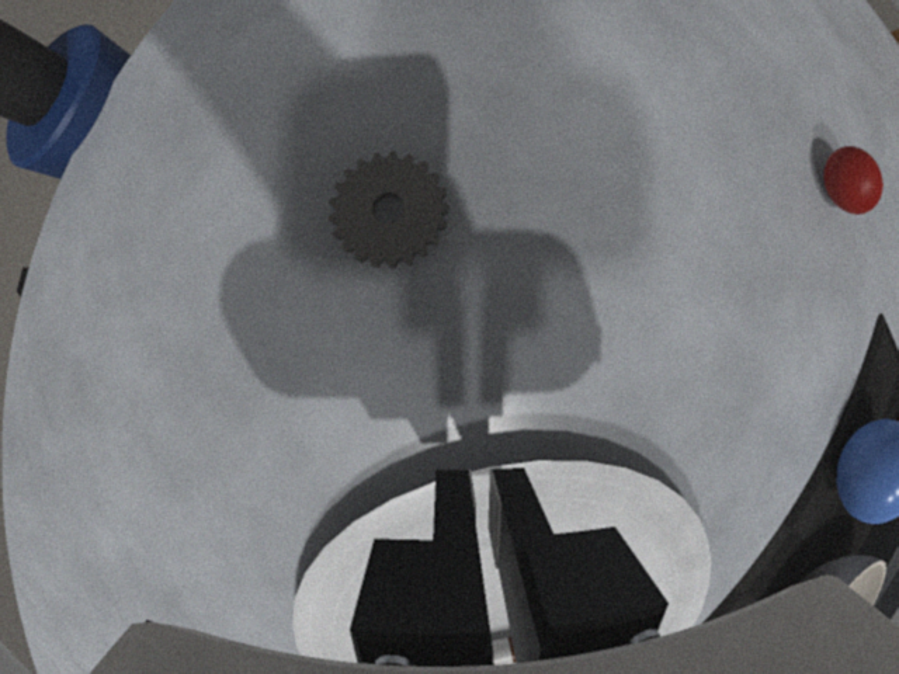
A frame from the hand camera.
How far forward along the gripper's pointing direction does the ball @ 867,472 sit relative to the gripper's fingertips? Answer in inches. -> 0.3
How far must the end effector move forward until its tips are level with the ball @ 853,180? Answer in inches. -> 0.8
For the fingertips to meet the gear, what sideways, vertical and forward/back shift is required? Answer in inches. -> left 1.3; up 3.9; forward 1.3
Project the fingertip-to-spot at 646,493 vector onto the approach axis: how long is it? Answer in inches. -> 1.0
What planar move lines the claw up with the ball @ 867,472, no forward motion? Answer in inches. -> right 9.1; down 1.2
